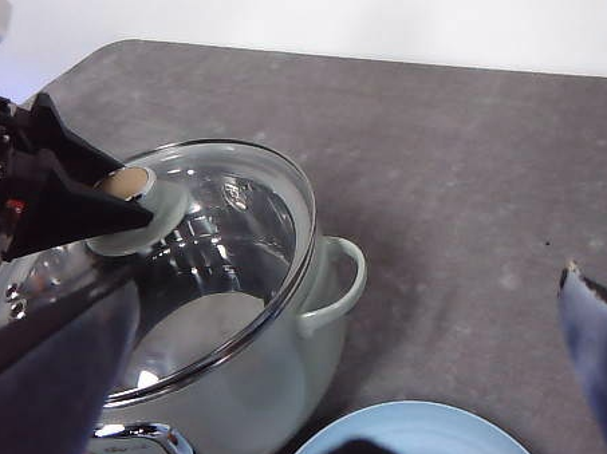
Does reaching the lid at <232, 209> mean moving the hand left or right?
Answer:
left
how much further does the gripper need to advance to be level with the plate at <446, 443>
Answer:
~8.1 inches
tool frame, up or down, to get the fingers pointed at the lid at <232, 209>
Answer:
down
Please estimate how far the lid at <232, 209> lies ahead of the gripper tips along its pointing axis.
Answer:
~13.5 inches
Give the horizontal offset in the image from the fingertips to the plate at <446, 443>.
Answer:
right by 2.6 inches
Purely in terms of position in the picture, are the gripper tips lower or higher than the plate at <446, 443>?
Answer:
higher
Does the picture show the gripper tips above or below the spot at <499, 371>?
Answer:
above
